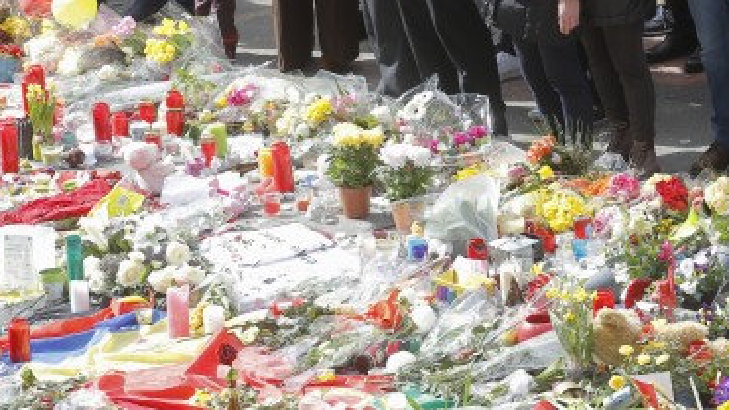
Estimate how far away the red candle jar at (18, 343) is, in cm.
1538.3
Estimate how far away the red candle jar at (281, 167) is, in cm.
1826.6
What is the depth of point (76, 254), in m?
16.44
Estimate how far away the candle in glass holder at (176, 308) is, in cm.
1557.4
